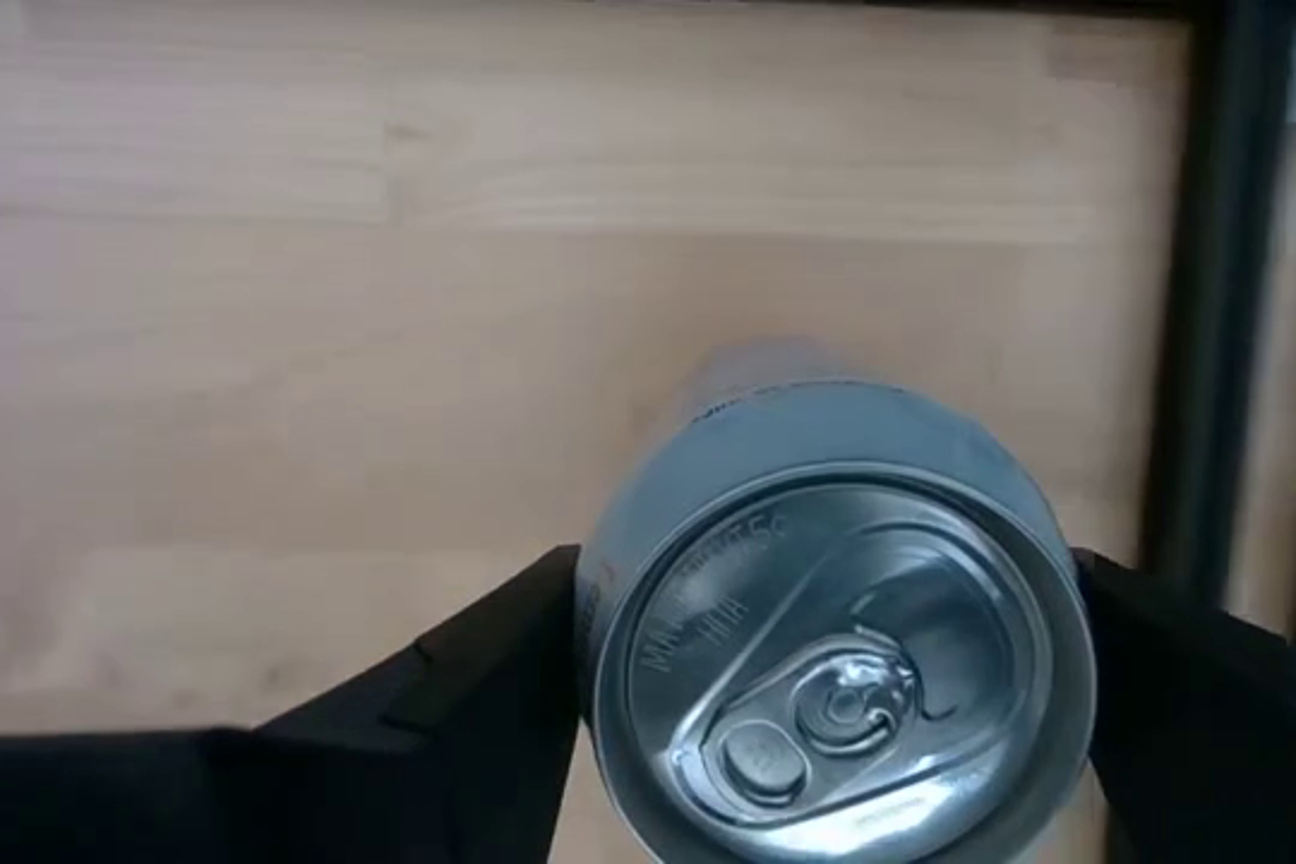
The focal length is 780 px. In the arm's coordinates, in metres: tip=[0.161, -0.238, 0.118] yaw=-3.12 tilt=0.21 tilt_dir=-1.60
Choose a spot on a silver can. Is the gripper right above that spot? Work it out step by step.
Silver can: pixel (836, 637)
Where the gripper would land: (825, 570)
Offset right in the picture ≈ -0.002 m
Offset up in the picture ≈ 0.001 m
Picture right, in the arm's axes = (cos(yaw), sin(yaw)) = (cos(-3.12), sin(-3.12)) = (-1.000, -0.022)
Picture up, in the arm's axes = (-sin(yaw), cos(yaw)) = (0.022, -1.000)
Move = offset right · picture right + offset up · picture up = -0.002 · (-1.000, -0.022) + 0.001 · (0.022, -1.000) = (0.002, -0.001) m
Target = tip + move = (0.161, -0.238) + (0.002, -0.001) = (0.163, -0.239) m
Length of the move = √(0.002² + (-0.001)²) = 0.002 m
Lined up (within 0.02 m)? 0.002 < 0.02, so yes
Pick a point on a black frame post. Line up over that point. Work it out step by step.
Black frame post: pixel (1218, 313)
Where the gripper would land: (825, 570)
Offset right in the picture ≈ 0.122 m
Offset up in the picture ≈ 0.037 m
Picture right, in the arm's axes = (cos(yaw), sin(yaw)) = (cos(-3.12), sin(-3.12)) = (-1.000, -0.022)
Picture up, in the arm's axes = (-sin(yaw), cos(yaw)) = (0.022, -1.000)
Move = offset right · picture right + offset up · picture up = 0.122 · (-1.000, -0.022) + 0.037 · (0.022, -1.000) = (-0.121, -0.040) m
Target = tip + move = (0.161, -0.238) + (-0.121, -0.040) = (0.040, -0.278) m
Length of the move = √((-0.121)² + (-0.040)²) = 0.127 m
Lined up before the move (within 0.02 m)? 0.127 ≥ 0.02, so no
